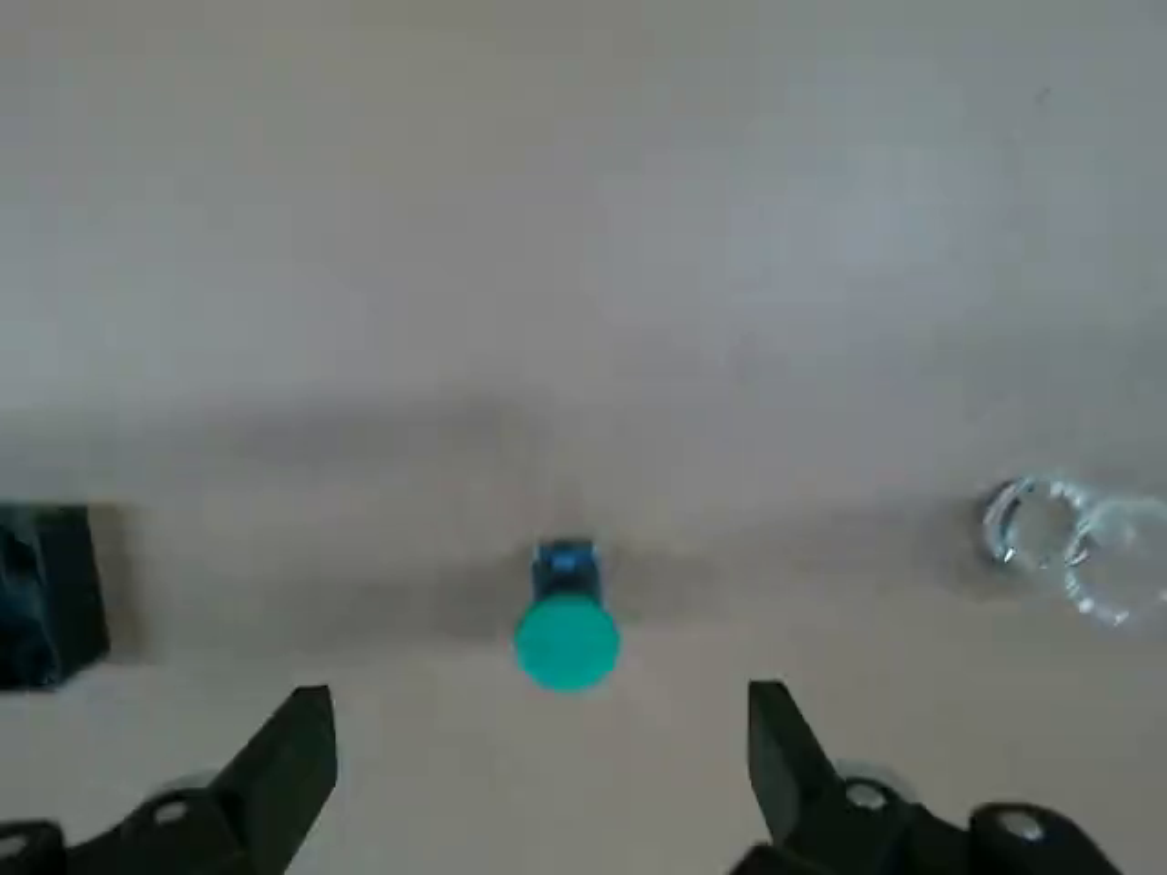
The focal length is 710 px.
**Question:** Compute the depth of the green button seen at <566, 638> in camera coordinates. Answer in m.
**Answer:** 0.26

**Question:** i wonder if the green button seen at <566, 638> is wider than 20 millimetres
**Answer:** yep

